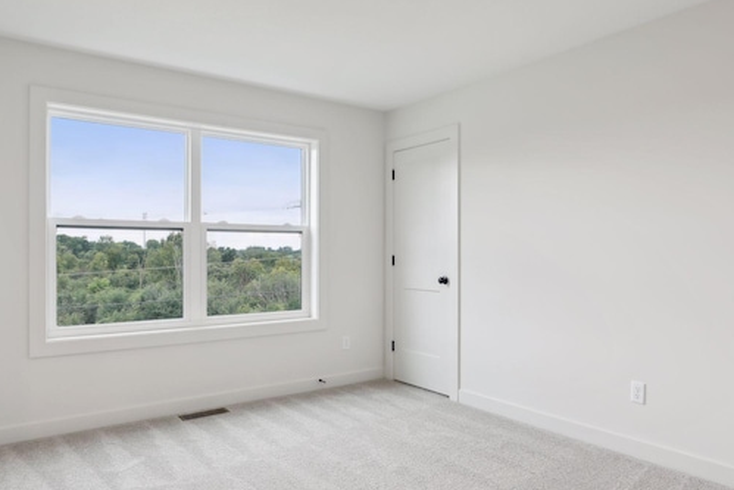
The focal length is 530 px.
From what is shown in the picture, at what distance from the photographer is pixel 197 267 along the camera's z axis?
4.00 metres

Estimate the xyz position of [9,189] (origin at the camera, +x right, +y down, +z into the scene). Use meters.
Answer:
(-2.19, -0.34, 3.20)

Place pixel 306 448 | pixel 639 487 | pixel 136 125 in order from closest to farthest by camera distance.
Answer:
pixel 639 487
pixel 306 448
pixel 136 125

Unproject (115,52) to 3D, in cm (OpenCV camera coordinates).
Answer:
(-163, -125, 344)

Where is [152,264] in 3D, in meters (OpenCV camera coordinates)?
(-1.57, 0.14, 3.81)

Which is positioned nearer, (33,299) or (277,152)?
(33,299)

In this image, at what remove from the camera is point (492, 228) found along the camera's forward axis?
3.95 metres

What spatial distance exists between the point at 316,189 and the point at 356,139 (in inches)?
24.7

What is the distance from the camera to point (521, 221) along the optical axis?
12.3ft

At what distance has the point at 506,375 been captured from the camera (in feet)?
12.5

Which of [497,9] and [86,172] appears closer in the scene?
[497,9]

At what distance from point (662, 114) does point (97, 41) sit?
336 cm

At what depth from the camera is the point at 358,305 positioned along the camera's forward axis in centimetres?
480

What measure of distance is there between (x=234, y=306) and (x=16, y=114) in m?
1.96

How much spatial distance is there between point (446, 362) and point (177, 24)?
3084 mm

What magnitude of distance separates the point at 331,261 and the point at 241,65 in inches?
69.2

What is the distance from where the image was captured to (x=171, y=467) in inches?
112

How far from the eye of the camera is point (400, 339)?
4.79 metres

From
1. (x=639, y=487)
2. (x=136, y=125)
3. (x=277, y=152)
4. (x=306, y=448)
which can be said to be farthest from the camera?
(x=277, y=152)

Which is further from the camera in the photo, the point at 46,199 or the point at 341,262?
the point at 341,262

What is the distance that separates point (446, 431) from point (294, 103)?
9.25 feet

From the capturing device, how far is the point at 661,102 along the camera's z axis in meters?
3.01

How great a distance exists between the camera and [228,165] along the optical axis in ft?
13.9
